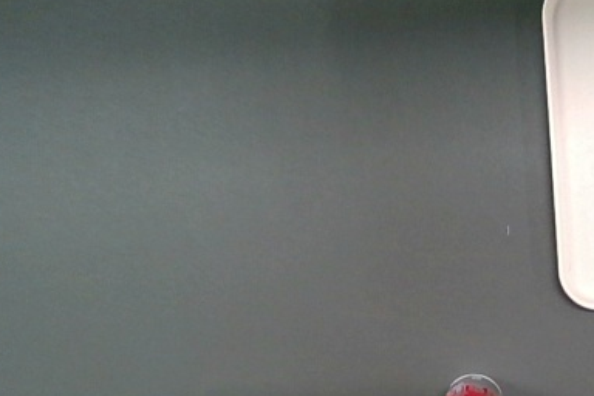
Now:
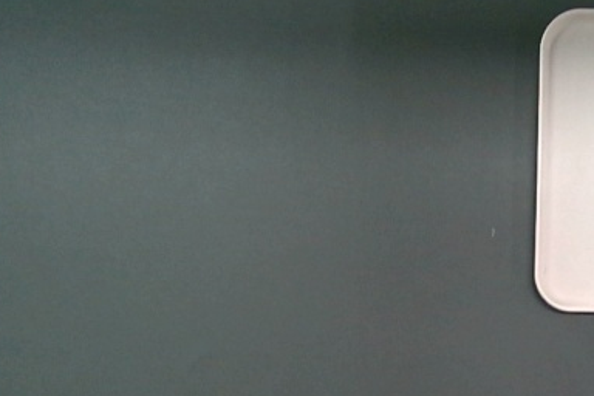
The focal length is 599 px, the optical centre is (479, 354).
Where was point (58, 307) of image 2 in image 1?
[52, 356]
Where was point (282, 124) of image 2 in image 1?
[263, 134]
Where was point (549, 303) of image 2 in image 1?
[577, 303]
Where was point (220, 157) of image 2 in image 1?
[200, 177]
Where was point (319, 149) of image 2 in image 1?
[307, 157]
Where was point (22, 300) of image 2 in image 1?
[14, 353]
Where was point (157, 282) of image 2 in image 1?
[151, 320]
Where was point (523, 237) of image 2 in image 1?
[542, 232]
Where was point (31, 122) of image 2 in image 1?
out of view
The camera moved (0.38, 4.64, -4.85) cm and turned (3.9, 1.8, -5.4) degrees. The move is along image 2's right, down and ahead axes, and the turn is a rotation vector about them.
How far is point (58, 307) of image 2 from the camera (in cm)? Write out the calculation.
Same point in image 1: (52, 356)
Lens distortion: too large to triangulate
Estimated depth ~ 57.2 cm
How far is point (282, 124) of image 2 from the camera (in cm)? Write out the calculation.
Same point in image 1: (263, 134)
Lens distortion: small
With the camera's turn undone = (263, 134) rotated by (-3.9, -1.8, 5.4) degrees = (266, 157)
Shift in y = 157 - 124 = 33 px
Pixels from centre = 157 - 354 = -197 px
Depth = (focal length * move down - pixels from centre * move ahead) / shift = (599 * 4.64 - (-197) * (-4.85)) / 33 = (2779.36 - 955.45) / 33 = 1823.91 / 33 = 55.3 cm
